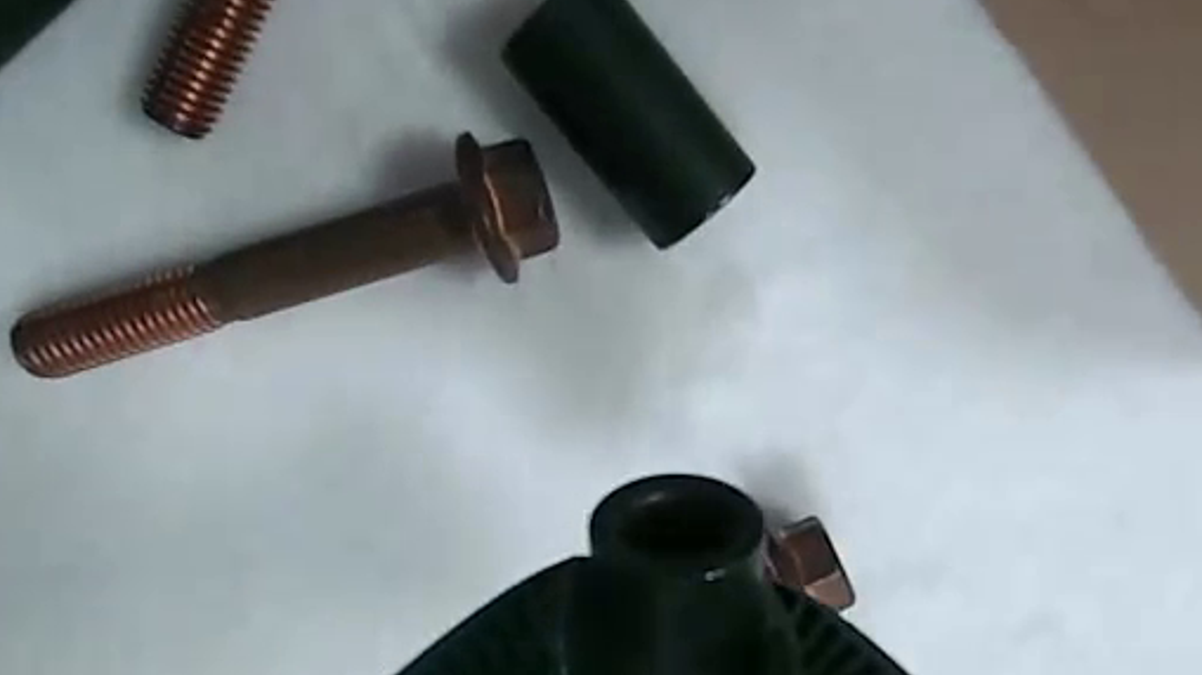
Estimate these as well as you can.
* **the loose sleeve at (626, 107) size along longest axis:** 3 centimeters.
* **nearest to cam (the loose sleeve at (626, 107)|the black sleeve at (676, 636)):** The black sleeve.
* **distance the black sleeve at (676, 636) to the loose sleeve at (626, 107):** 7 centimeters.
